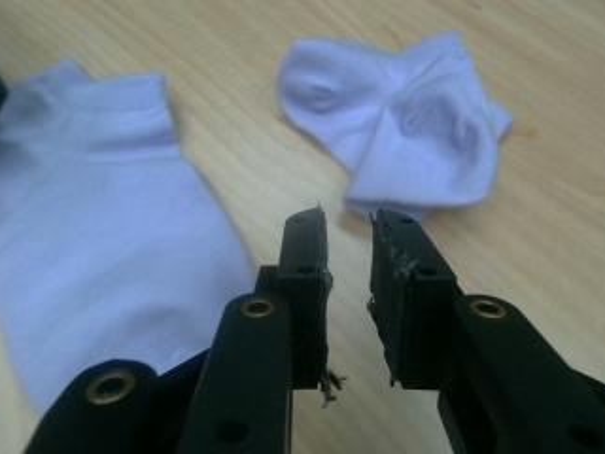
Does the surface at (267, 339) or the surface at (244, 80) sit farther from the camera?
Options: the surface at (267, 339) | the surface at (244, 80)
the surface at (244, 80)
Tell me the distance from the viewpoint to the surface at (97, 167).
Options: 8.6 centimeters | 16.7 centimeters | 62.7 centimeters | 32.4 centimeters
16.7 centimeters
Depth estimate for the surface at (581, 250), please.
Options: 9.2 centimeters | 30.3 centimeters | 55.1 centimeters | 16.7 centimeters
16.7 centimeters
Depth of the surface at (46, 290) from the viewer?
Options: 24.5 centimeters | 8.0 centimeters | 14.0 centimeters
14.0 centimeters
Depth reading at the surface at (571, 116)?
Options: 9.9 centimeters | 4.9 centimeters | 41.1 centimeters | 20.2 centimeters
20.2 centimeters
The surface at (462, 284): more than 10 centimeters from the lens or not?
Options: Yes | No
Yes
